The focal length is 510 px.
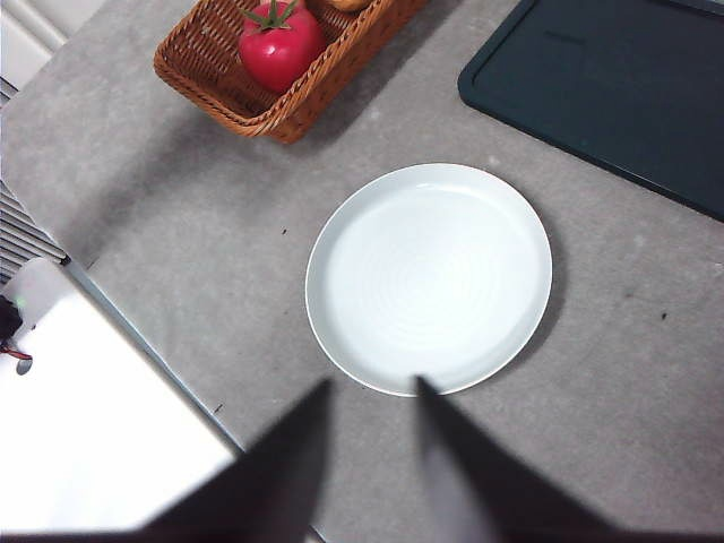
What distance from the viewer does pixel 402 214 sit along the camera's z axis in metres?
0.417

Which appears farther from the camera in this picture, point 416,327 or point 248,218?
point 248,218

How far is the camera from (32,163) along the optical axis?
610 millimetres

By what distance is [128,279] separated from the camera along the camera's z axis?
19.27 inches

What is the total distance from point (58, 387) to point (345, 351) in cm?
27.8

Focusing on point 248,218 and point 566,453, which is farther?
point 248,218

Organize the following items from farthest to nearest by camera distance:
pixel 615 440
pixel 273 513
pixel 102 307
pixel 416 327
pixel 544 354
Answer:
1. pixel 102 307
2. pixel 416 327
3. pixel 544 354
4. pixel 615 440
5. pixel 273 513

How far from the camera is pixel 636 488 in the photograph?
0.300m

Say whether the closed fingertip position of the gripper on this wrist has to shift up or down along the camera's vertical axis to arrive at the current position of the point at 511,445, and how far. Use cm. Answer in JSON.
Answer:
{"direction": "down", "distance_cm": 8.3}

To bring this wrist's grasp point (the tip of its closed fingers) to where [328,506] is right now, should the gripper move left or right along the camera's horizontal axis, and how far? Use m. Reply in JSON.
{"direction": "left", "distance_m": 0.030}

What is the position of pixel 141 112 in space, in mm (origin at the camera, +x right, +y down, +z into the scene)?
(-259, -179, 581)

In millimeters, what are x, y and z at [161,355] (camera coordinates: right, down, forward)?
(-182, 75, 444)

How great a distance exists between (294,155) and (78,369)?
0.907 feet

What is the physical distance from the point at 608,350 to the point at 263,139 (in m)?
0.361

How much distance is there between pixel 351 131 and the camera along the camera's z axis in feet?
1.553

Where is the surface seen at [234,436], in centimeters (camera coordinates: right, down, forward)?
(-10.5, 12.8, 39.3)

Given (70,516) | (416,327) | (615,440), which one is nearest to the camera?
(615,440)

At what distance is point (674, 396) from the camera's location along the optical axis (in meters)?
0.311

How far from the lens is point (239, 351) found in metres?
0.421

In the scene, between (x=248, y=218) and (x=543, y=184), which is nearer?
(x=543, y=184)

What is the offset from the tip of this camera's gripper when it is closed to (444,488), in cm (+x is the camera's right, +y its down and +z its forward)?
(1.2, 0.9, -3.3)

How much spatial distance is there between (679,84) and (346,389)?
0.338 meters

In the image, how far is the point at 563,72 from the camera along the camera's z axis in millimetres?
420

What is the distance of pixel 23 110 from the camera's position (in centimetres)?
66.1

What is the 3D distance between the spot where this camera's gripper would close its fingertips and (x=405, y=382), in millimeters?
242

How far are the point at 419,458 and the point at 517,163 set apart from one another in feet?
0.775

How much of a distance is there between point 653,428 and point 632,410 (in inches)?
0.57
